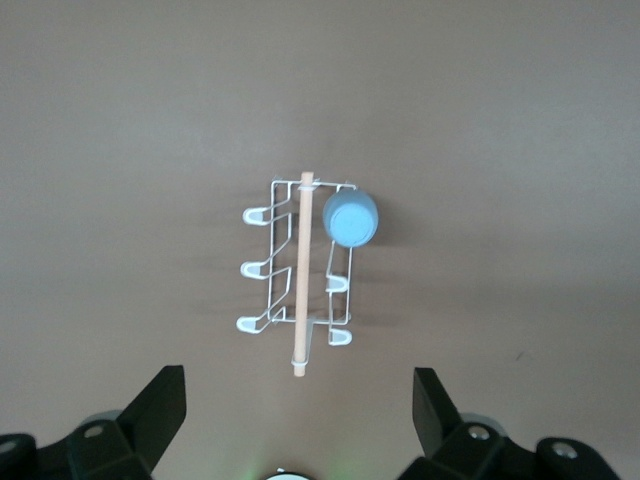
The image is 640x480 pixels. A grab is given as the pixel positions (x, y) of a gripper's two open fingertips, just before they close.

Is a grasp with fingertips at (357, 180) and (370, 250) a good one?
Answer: Yes

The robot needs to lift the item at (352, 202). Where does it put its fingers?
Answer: [[347, 248], [354, 187]]

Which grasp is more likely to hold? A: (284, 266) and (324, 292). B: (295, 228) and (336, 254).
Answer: A

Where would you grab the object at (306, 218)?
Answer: [[291, 278], [317, 279]]

